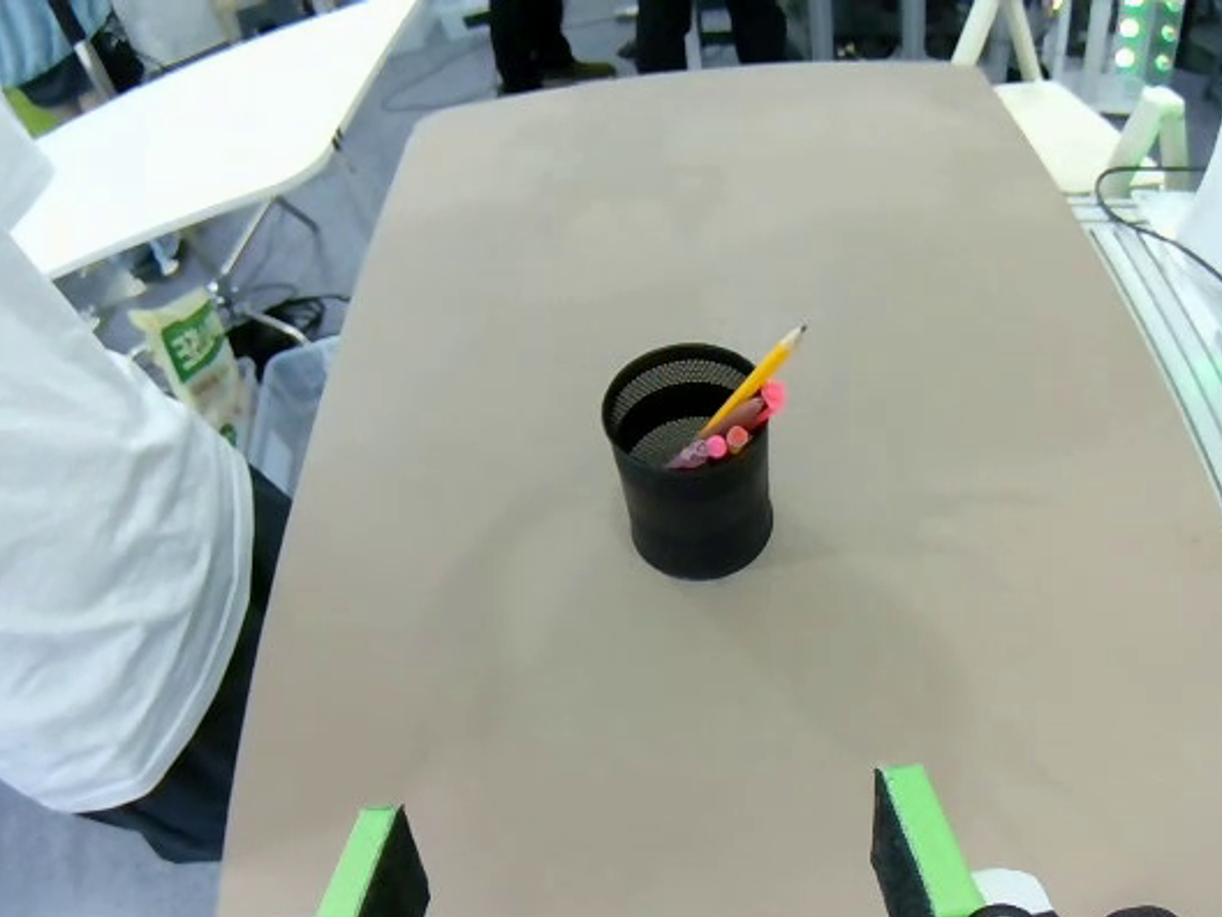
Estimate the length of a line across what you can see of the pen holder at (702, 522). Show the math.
Real span ≈ 12.5 cm
Edges: (665, 347), (722, 574)
Apparent span = √((722 − 665)² + (574 − 347)²) = 234 px
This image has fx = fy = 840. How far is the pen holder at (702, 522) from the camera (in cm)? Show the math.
Distance = focal length × real span / apparent span = 840 × 12.5 / 234 = 44.9 cm
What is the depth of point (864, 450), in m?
0.49
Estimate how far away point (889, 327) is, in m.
0.54
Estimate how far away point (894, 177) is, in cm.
62.5
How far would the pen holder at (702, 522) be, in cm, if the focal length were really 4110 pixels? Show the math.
Distance = focal length × real span / apparent span = 4110 × 12.5 / 234 = 219.6 cm
